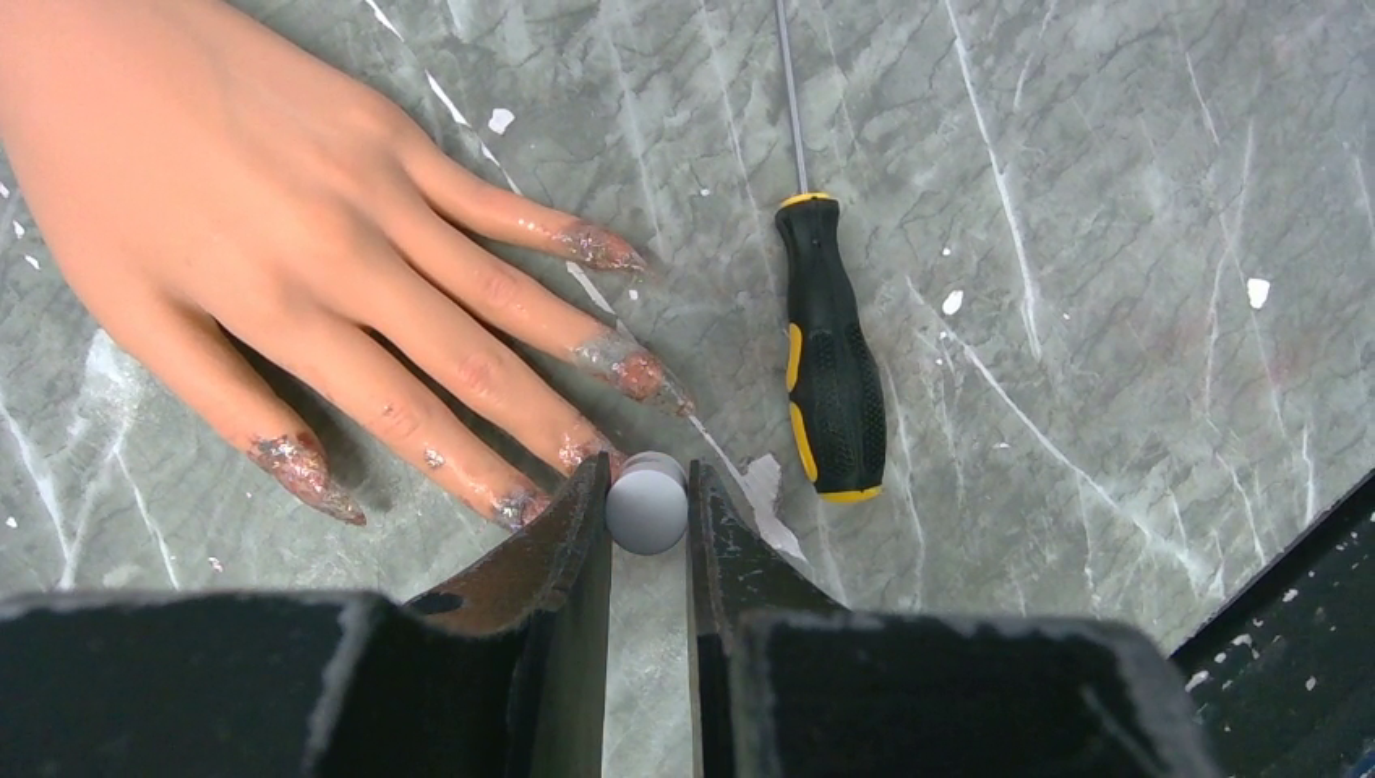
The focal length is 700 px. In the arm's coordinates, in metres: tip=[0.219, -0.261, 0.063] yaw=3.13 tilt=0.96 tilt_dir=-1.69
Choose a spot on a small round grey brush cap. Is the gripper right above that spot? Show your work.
Small round grey brush cap: pixel (646, 511)
Where the gripper would land: (657, 475)
Offset right in the image ≈ -0.004 m
Offset up in the image ≈ -0.006 m
Image right, in the arm's axes = (cos(yaw), sin(yaw)) = (cos(3.13), sin(3.13)) = (-1.000, 0.012)
Image up, in the arm's axes = (-sin(yaw), cos(yaw)) = (-0.012, -1.000)
Move = offset right × image right + offset up × image up = -0.004 × (-1.000, 0.012) + (-0.006) × (-0.012, -1.000) = (0.004, 0.006) m
Target = tip + move = (0.219, -0.261) + (0.004, 0.006) = (0.223, -0.255) m
Distance to move = √(0.004² + 0.006²) = 0.007 m
Lined up (within 0.02 m)? 0.007 < 0.02, so yes
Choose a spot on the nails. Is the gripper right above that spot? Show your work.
Nails: pixel (641, 373)
Where the gripper would land: (657, 475)
Offset right in the image ≈ -0.001 m
Offset up in the image ≈ 0.024 m
Image right, in the arm's axes = (cos(yaw), sin(yaw)) = (cos(3.13), sin(3.13)) = (-1.000, 0.012)
Image up, in the arm's axes = (-sin(yaw), cos(yaw)) = (-0.012, -1.000)
Move = offset right × image right + offset up × image up = -0.001 × (-1.000, 0.012) + 0.024 × (-0.012, -1.000) = (0.001, -0.024) m
Target = tip + move = (0.219, -0.261) + (0.001, -0.024) = (0.220, -0.285) m
Distance to move = √(0.001² + (-0.024)²) = 0.024 m
Lined up (within 0.02 m)? 0.024 ≥ 0.02, so no
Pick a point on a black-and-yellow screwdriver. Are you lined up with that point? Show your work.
Black-and-yellow screwdriver: pixel (830, 373)
Where the gripper would land: (657, 475)
Offset right in the image ≈ 0.049 m
Offset up in the image ≈ 0.025 m
Image right, in the arm's axes = (cos(yaw), sin(yaw)) = (cos(3.13), sin(3.13)) = (-1.000, 0.012)
Image up, in the arm's axes = (-sin(yaw), cos(yaw)) = (-0.012, -1.000)
Move = offset right × image right + offset up × image up = 0.049 × (-1.000, 0.012) + 0.025 × (-0.012, -1.000) = (-0.049, -0.024) m
Target = tip + move = (0.219, -0.261) + (-0.049, -0.024) = (0.170, -0.285) m
Distance to move = √((-0.049)² + (-0.024)²) = 0.055 m
Lined up (within 0.02 m)? 0.055 ≥ 0.02, so no
